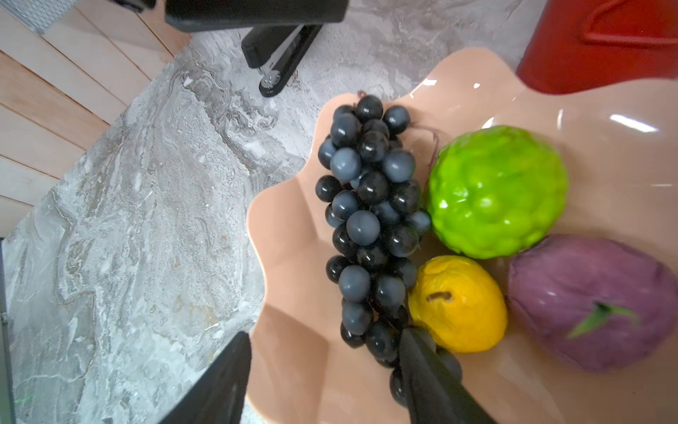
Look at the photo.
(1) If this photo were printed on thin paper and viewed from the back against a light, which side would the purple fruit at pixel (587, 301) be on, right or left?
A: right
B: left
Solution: B
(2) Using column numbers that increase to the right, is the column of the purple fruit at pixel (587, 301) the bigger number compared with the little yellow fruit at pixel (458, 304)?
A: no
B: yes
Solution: B
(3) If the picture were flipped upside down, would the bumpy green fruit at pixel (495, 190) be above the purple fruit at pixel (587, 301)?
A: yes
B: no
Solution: B
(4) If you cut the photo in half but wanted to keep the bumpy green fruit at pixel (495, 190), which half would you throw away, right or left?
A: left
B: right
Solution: A
